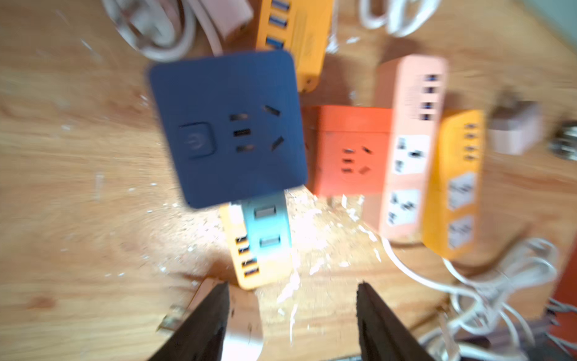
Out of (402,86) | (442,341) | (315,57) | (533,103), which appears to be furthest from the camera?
(442,341)

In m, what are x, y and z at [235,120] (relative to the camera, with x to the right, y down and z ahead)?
(-0.023, -0.025, 0.090)

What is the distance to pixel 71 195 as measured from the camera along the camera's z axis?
0.158 meters

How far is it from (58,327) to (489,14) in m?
0.499

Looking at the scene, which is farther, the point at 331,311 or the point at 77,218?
the point at 331,311

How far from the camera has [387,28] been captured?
187mm

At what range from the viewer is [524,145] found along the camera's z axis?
0.240m

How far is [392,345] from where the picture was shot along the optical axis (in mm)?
62

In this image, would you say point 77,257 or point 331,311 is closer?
point 77,257

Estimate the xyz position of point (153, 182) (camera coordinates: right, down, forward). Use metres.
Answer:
(-0.111, 0.001, 0.170)

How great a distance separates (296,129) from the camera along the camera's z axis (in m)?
0.097

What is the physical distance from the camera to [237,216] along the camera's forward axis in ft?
0.544

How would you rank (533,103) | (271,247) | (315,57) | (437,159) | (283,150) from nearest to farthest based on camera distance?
(283,150) → (271,247) → (315,57) → (437,159) → (533,103)

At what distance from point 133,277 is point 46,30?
0.180 m

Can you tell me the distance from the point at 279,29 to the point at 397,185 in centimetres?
16.4

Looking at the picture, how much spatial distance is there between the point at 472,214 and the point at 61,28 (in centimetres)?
39.9

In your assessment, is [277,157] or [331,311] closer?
[277,157]

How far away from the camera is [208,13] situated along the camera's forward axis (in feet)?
0.469

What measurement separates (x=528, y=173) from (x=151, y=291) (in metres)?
0.498

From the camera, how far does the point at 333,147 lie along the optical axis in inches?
5.79

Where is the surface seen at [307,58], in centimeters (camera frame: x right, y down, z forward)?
(1.4, -8.4, 14.9)

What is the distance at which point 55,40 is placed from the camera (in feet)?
0.435

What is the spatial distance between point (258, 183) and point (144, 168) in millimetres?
121
